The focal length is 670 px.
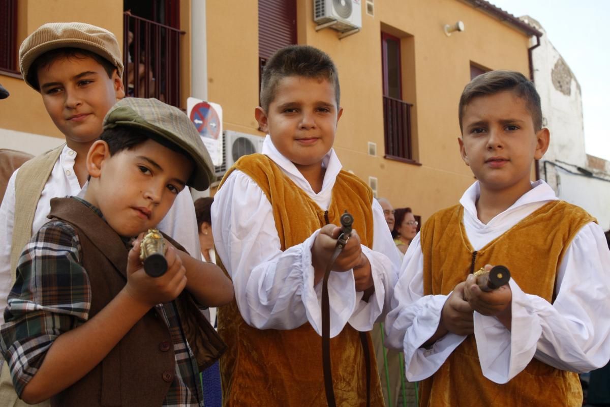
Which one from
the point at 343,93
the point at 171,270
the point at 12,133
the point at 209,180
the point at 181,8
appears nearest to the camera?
the point at 171,270

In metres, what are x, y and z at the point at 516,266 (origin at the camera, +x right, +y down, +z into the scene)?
(0.68, 0.20, 2.16)

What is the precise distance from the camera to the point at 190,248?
6.80 feet

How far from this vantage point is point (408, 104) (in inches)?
441

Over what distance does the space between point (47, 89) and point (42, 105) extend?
4335 mm

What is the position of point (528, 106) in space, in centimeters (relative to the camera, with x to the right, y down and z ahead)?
(79, -34, 237)

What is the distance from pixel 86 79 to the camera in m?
2.17

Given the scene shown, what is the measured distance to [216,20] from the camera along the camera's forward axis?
7.89 m

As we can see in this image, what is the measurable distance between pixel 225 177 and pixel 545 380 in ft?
4.14

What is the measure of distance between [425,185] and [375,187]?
4.54ft

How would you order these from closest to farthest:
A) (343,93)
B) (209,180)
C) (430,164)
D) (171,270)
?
(171,270) < (209,180) < (343,93) < (430,164)

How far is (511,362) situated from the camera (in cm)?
191

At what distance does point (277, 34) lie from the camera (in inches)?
355

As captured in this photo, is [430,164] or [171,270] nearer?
[171,270]

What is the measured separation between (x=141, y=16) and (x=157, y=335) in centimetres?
729

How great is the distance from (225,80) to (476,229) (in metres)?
6.03

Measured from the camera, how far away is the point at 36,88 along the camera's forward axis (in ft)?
7.38

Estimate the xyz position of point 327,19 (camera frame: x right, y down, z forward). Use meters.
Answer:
(0.31, -2.52, 9.12)

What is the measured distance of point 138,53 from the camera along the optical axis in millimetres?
7508

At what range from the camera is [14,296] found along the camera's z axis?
1.56 metres

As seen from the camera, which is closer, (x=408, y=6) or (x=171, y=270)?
(x=171, y=270)

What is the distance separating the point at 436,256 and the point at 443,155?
9649 mm

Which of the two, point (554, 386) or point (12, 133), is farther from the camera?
point (12, 133)
